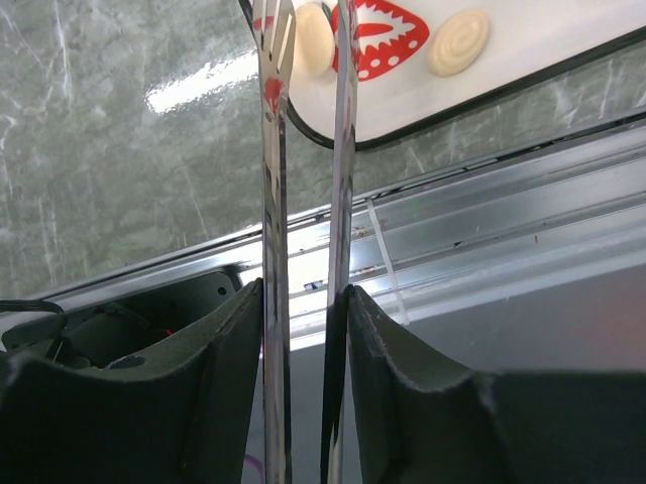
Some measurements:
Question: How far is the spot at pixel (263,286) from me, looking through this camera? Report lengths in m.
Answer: 0.139 m

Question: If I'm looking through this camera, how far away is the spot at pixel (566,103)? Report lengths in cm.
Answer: 23.5 cm

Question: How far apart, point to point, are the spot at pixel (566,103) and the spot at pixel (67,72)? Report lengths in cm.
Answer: 31.4 cm

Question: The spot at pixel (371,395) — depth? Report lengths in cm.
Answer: 7.8 cm

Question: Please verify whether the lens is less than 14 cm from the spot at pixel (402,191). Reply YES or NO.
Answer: NO

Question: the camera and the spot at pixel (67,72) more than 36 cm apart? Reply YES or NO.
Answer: NO

